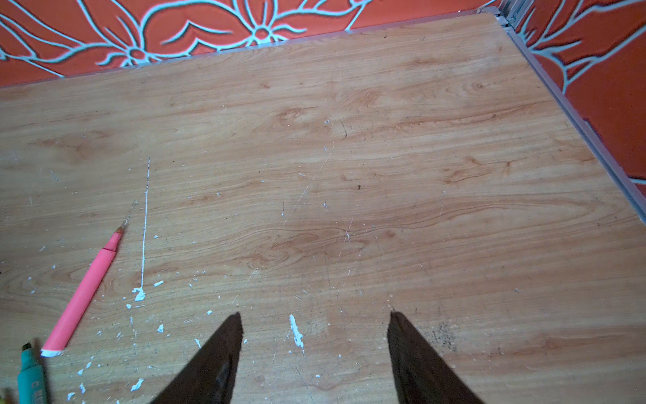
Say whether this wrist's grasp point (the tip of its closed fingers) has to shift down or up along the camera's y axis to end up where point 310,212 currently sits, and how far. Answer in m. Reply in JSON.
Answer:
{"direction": "up", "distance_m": 0.031}

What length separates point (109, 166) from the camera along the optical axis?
0.317 m

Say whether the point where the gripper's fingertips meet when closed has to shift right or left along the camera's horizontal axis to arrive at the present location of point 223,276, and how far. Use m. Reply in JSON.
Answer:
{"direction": "left", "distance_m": 0.098}

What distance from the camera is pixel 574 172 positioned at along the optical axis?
263mm

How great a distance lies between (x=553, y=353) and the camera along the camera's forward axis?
0.198 metres

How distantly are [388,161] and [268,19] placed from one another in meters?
0.321

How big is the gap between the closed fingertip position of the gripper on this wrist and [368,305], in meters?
0.149

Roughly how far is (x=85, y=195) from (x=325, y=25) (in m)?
0.450

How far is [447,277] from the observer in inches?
9.01

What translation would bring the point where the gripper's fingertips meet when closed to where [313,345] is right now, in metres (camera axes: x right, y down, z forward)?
(-0.001, 0.082, 0.119)

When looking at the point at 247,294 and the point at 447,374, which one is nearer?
the point at 447,374

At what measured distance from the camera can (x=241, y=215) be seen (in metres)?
0.273

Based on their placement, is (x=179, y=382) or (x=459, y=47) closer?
(x=179, y=382)

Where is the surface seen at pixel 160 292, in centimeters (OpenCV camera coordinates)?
(-16.7, 9.8, 24.4)

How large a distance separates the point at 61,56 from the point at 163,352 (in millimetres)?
518

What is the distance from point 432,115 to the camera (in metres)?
0.311

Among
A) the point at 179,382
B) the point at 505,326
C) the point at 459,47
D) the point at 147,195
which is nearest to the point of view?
the point at 179,382

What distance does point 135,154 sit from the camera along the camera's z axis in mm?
322

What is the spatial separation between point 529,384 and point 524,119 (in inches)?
11.08

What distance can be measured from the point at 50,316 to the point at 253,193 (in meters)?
0.244

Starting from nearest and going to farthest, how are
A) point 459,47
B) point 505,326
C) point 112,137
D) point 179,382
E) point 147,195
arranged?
point 179,382, point 505,326, point 147,195, point 112,137, point 459,47

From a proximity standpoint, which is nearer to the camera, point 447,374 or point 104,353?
point 447,374

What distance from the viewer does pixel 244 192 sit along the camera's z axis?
0.285 meters

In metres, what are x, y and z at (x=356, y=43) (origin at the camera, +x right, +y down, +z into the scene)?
(0.070, -0.240, 0.382)

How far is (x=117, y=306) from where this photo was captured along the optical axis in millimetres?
241

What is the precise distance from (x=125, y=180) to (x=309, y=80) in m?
0.293

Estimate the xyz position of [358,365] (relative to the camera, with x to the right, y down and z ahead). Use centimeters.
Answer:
(3.9, 14.5, 20.5)
